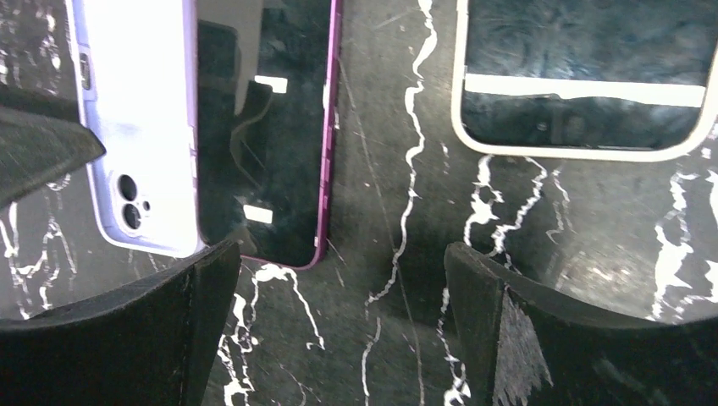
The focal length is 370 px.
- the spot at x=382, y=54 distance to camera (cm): 14.8
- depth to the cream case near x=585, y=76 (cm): 11.6
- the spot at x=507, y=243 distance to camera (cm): 14.5
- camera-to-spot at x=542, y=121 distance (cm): 12.3
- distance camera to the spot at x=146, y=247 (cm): 21.3
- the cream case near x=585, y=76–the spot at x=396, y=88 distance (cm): 6.6
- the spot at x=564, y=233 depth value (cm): 13.7
